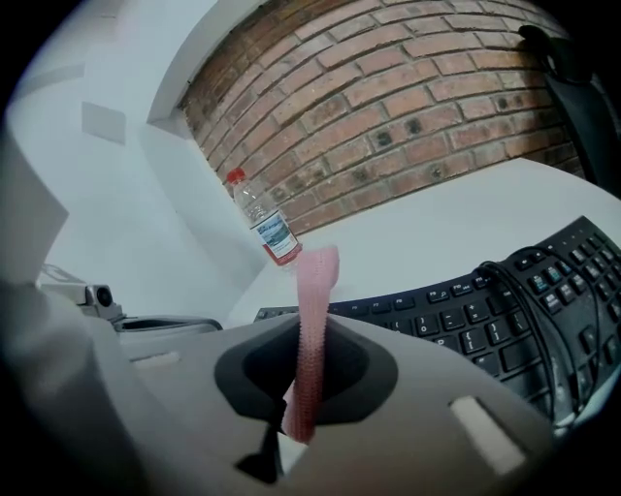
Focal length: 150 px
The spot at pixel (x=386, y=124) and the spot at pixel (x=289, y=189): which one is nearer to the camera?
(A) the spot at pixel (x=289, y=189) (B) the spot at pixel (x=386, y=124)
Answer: B
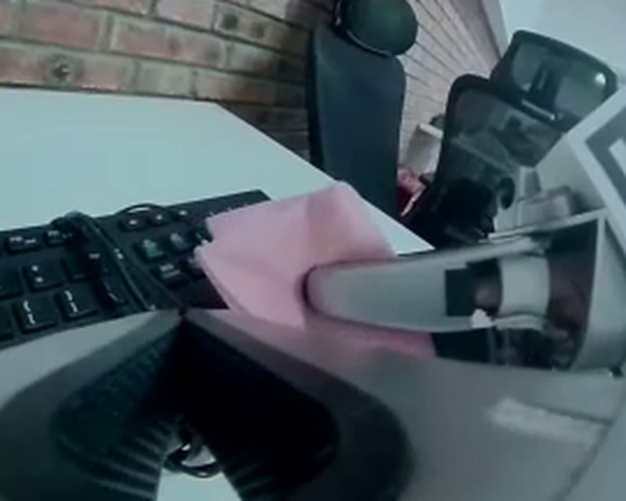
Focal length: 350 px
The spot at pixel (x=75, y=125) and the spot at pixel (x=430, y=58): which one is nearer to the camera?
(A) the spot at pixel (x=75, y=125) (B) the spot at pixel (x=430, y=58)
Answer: A
